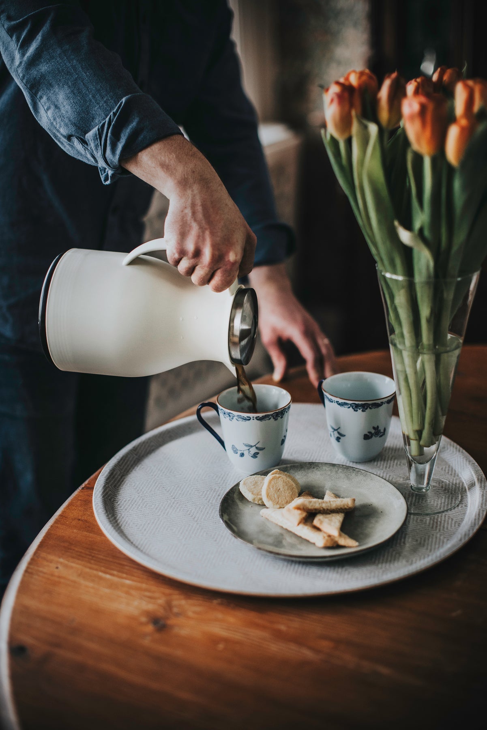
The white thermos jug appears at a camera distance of 35.4 inches.
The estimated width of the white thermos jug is 5.7 inches.
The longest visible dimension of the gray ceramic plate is 7.1 inches.
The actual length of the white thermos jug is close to 9.1 inches.
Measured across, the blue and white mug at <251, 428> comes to 3.4 inches.
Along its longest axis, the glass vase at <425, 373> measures 8.9 inches.
